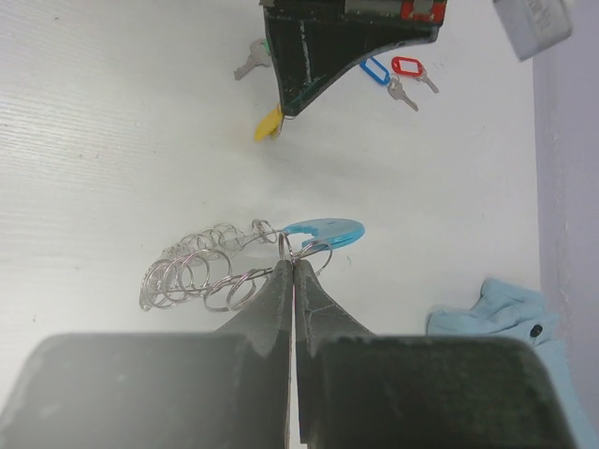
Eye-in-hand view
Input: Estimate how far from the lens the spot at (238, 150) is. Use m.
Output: 0.322 m or so.
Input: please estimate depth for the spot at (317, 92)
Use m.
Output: The depth is 0.251 m.
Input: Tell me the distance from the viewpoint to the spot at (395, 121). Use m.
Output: About 0.429 m.
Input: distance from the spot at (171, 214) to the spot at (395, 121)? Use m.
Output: Looks like 0.281 m.
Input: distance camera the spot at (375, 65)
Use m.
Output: Maybe 0.417 m.
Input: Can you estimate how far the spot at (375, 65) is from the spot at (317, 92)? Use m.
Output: Straight line: 0.203 m.
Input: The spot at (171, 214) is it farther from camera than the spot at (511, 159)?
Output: nope
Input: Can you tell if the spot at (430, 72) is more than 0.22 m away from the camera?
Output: yep
